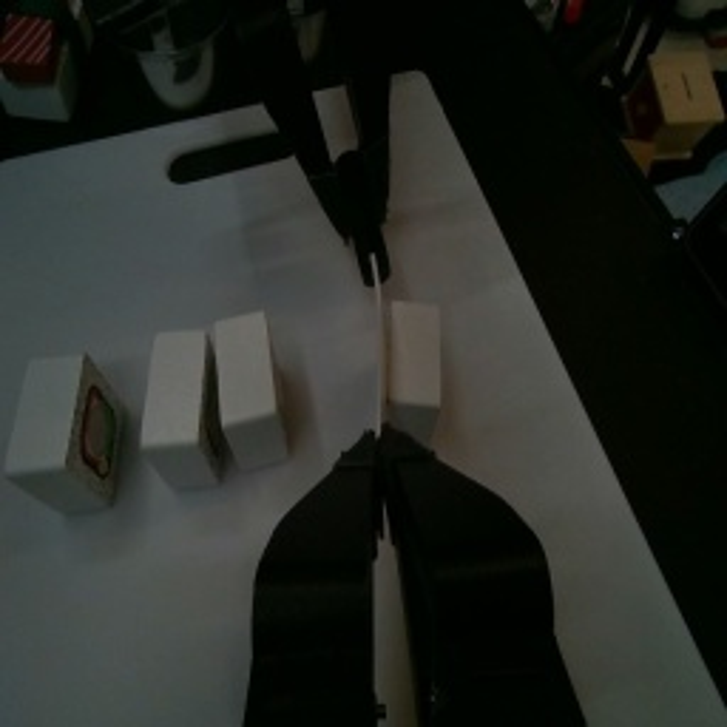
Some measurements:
**Which object has the greater depth, pixel 38,682 or pixel 29,325? Tell me briefly.**
Farther: pixel 29,325

**Please compare pixel 586,580 and pixel 274,651 and say which is nearer to the camera. Answer in a sentence.**
The nearer one is pixel 274,651.

**Compare the depth of pixel 257,492 and pixel 433,174. Which is farther? Answer in a sentence.**
Pixel 433,174 is the farther one.

**Depth to pixel 589,546, please. Answer in a sentence.**
It's 15.9 cm away.

**Please estimate how far pixel 29,325 lies from pixel 586,580. Tell me briefly.**
Just about 23.1 cm.

